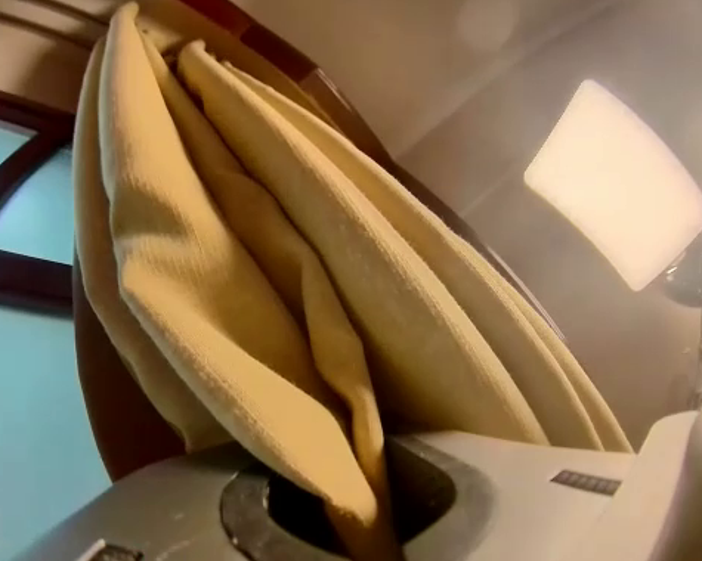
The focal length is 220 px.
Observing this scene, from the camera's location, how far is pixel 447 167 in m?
1.266

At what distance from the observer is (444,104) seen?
4.115ft

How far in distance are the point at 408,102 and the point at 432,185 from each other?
0.552 meters

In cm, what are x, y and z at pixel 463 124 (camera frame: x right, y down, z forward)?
(73.7, -105.6, 124.8)

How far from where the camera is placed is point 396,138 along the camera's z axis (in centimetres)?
133.8

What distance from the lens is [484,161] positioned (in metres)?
1.157

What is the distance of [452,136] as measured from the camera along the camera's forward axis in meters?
1.283

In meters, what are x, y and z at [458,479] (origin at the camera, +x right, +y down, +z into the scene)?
(0.029, 0.053, 0.043)

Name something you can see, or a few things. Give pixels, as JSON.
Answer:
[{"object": "cloth", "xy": [254, 312]}]

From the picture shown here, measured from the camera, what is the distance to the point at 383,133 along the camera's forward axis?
1277 millimetres

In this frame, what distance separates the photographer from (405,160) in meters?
1.391

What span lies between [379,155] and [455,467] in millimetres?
757

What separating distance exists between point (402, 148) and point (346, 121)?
1.057 meters

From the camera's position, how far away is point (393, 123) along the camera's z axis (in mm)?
1252
